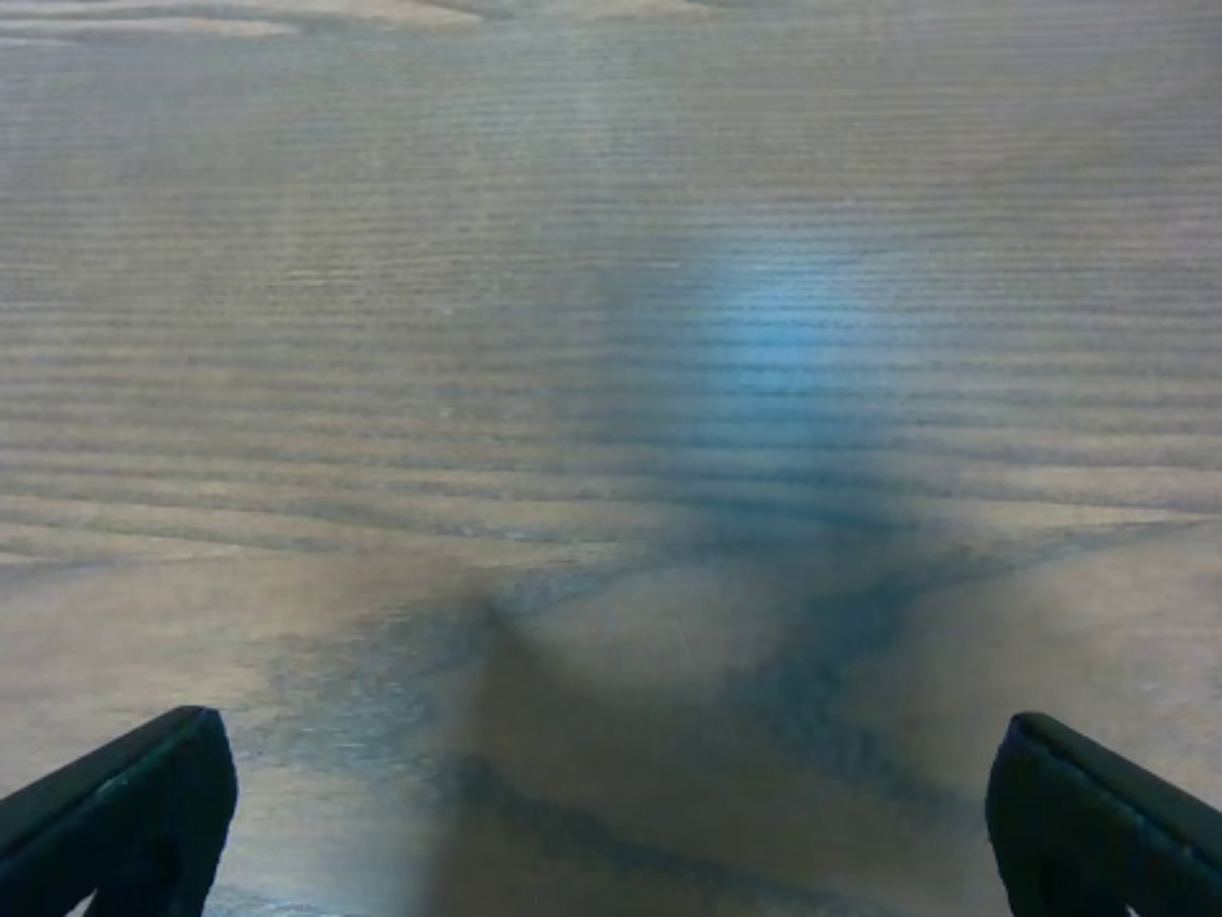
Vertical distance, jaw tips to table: 79 millimetres
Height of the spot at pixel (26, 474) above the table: 0 millimetres
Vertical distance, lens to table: 179 millimetres
